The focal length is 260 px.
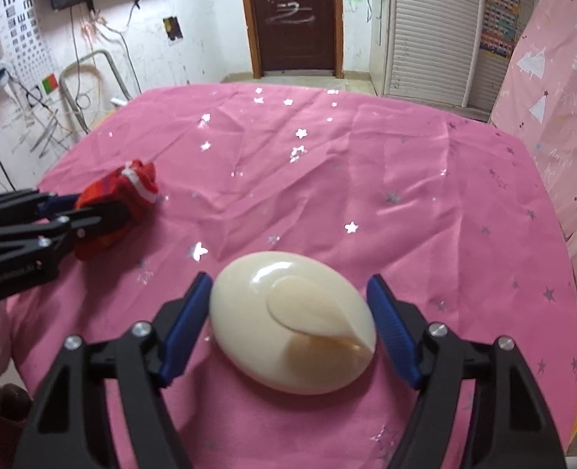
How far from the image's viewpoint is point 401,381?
94 mm

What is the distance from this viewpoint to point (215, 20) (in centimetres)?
173.2

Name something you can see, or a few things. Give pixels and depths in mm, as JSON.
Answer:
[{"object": "brown door", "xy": [293, 14], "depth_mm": 1714}]

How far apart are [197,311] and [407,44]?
2.025 meters

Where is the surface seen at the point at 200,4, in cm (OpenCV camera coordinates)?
(-75.0, -188.7, 140.5)

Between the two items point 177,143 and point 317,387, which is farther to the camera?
point 177,143

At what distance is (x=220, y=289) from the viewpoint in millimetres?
104

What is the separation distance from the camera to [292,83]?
2092 mm

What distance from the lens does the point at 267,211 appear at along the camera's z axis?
6.35 inches

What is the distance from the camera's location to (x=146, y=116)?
27.7 cm

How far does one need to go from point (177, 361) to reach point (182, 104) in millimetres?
311

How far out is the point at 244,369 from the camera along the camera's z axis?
9.1 cm

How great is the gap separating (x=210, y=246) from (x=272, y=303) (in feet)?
0.232

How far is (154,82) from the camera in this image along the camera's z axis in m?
1.221

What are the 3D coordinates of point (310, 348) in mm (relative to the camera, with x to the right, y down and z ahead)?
(8, 41, 87)

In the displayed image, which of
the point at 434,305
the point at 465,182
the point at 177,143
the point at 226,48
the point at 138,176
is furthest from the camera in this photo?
the point at 226,48

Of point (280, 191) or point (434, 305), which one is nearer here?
point (434, 305)

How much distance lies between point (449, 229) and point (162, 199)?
20.1cm
